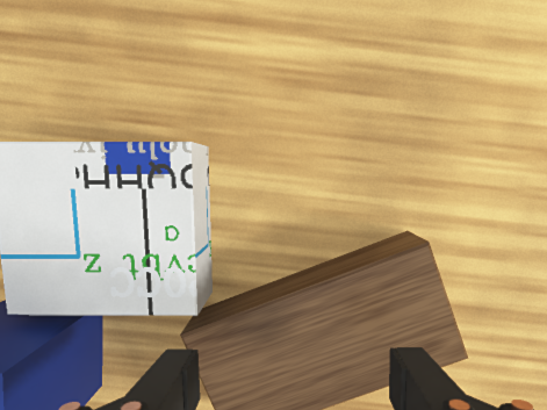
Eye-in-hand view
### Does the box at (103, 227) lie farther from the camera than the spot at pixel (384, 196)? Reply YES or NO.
NO.

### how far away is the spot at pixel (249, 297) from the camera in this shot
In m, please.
0.179

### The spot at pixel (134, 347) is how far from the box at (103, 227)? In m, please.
0.076

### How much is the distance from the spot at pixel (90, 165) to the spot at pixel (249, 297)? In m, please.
0.086

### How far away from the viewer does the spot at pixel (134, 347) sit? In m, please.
0.198

